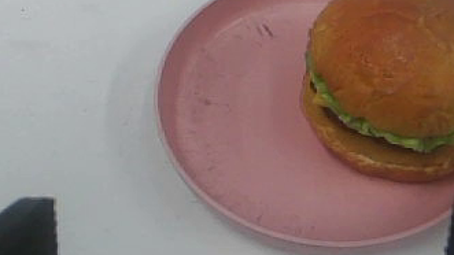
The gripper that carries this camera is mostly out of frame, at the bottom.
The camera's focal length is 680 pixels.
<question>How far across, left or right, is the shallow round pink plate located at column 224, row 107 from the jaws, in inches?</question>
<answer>0.4 inches to the left</answer>
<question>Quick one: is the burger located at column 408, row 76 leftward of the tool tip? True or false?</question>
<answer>false</answer>
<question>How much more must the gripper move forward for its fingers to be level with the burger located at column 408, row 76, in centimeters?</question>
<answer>21.5 centimeters</answer>
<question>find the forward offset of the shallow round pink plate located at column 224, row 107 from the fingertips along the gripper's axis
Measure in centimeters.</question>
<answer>29.8 centimeters</answer>
